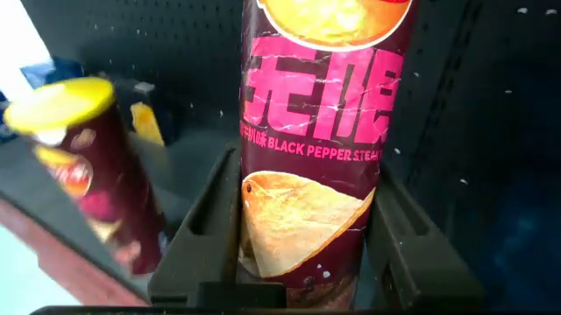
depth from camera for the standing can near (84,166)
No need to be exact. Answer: 192 mm from the camera.
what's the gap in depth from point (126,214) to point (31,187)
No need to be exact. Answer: About 237 mm further away.
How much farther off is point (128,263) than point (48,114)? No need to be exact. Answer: Around 87 mm deeper.
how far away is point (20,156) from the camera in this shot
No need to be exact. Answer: About 544 mm.
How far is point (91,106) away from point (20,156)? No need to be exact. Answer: Somewhere around 519 mm.
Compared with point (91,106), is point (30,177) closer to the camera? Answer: no
